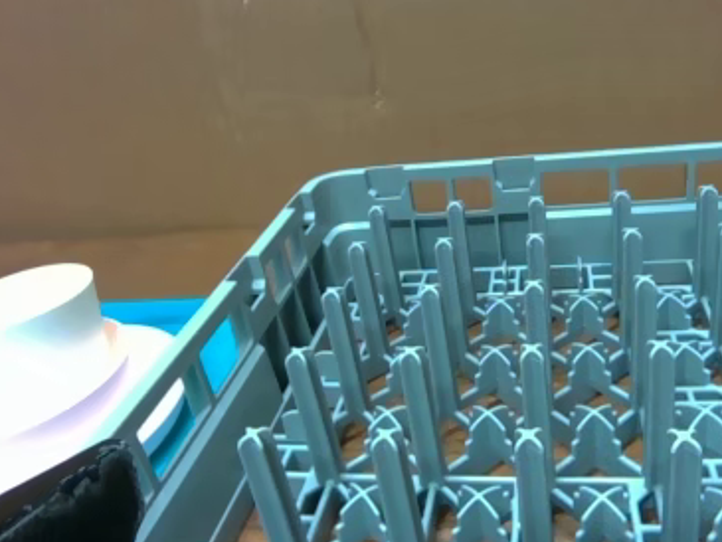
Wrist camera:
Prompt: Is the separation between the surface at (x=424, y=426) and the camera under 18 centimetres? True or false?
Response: false

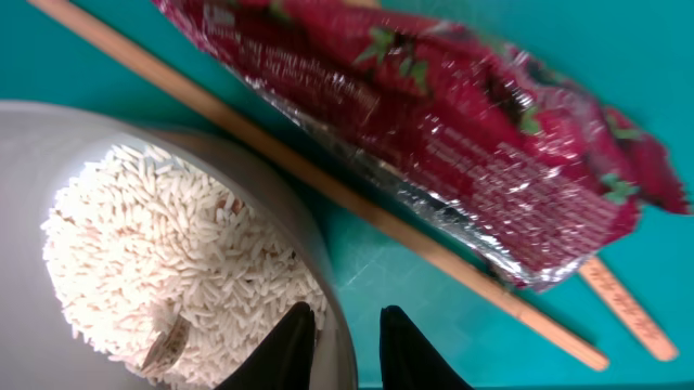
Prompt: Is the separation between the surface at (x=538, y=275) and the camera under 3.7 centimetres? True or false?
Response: false

